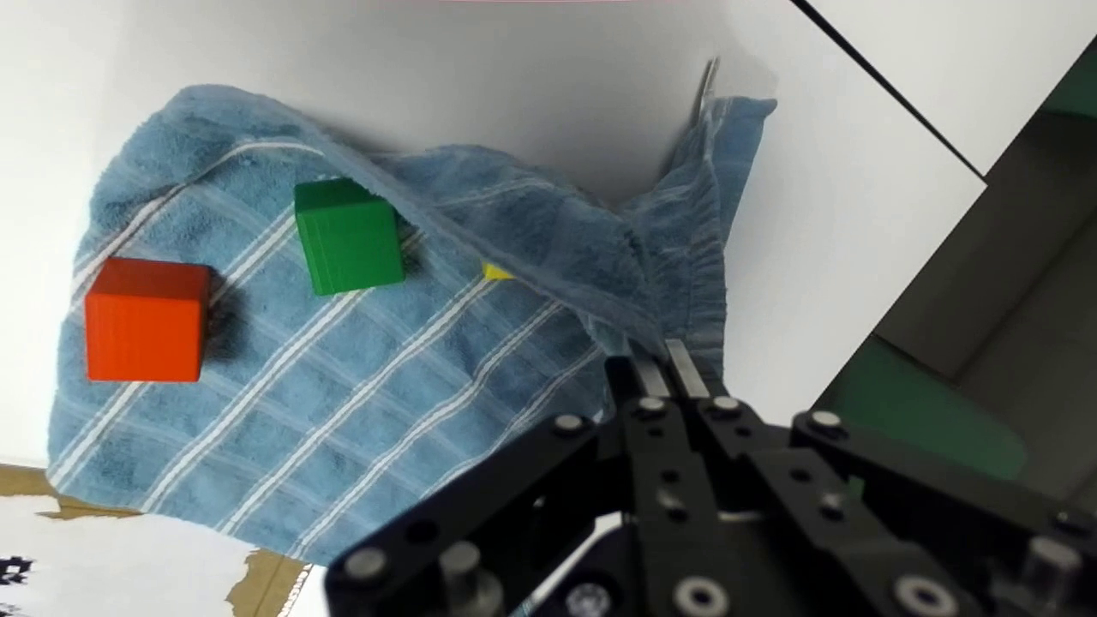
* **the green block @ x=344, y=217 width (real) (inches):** 2.0
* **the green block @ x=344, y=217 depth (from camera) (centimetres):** 31.8
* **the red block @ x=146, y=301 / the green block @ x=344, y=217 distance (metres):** 0.104
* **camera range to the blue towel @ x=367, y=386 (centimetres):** 41.5
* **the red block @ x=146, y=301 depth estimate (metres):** 0.293
